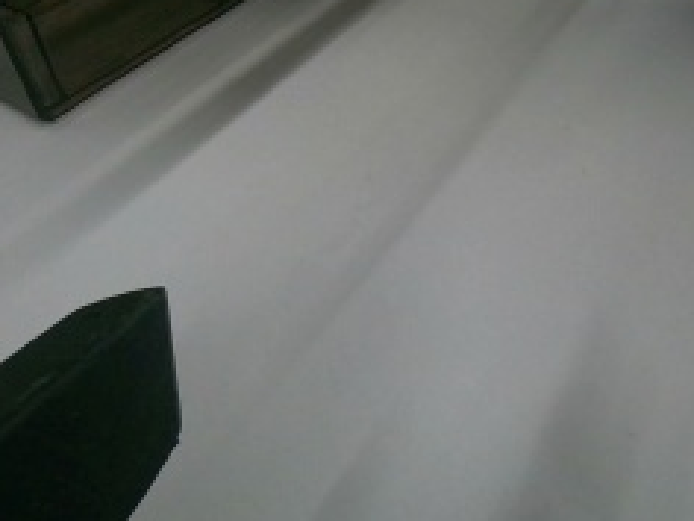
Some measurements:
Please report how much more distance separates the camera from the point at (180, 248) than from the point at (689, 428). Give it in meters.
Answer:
0.034 meters
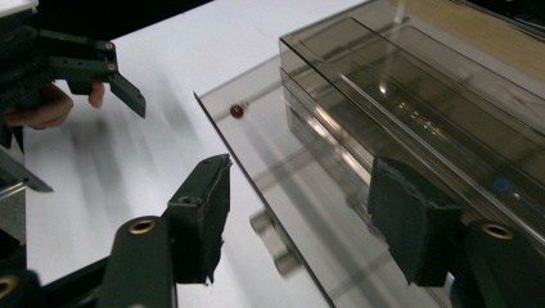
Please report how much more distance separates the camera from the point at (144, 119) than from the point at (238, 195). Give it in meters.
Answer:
0.071 meters
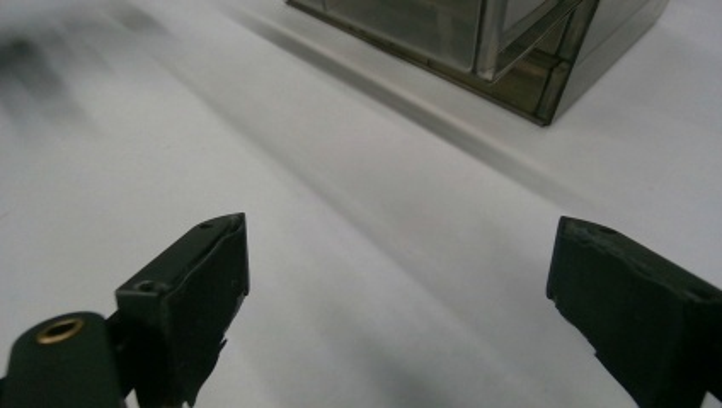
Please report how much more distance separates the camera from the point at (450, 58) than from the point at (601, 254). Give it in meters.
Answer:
0.043 meters
